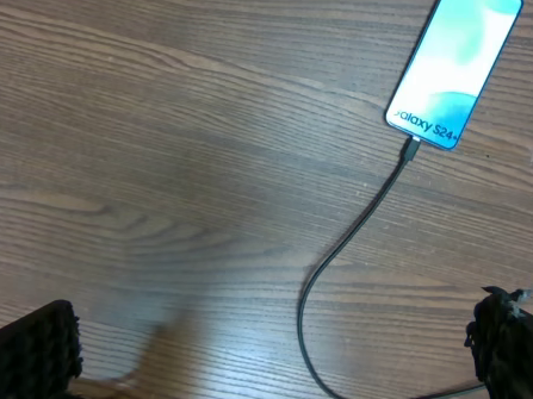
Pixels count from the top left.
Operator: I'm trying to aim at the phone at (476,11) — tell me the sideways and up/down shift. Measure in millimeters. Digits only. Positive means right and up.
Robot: (+198, +61)
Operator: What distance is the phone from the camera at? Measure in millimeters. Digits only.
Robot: 359
